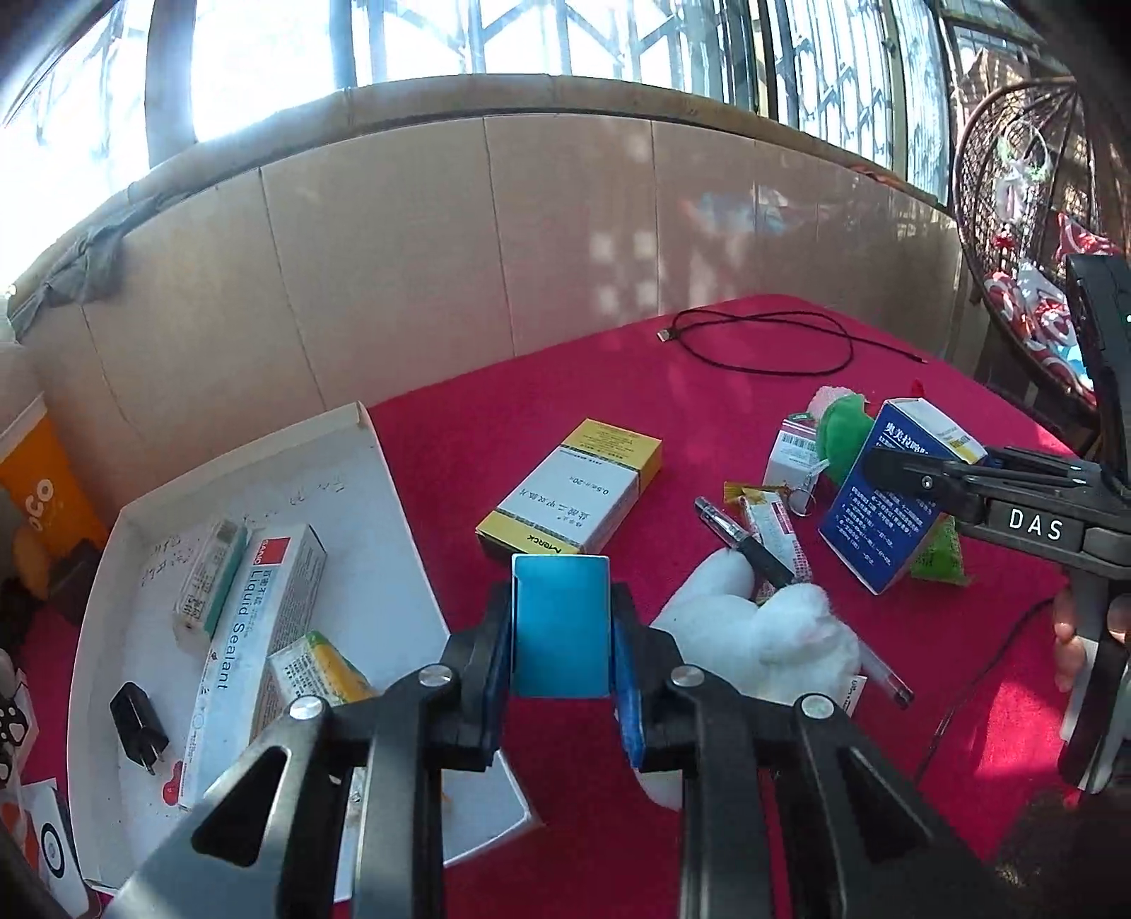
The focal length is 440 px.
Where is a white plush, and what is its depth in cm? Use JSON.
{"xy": [770, 623], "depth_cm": 13.1}
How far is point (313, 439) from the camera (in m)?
0.30
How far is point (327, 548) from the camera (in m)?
0.24
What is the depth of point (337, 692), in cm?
12.3
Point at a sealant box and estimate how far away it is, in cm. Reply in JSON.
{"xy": [268, 623], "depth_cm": 16.7}
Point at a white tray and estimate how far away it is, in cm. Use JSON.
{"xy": [395, 537], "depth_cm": 25.0}
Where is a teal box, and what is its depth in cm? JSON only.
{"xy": [560, 623], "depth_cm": 10.3}
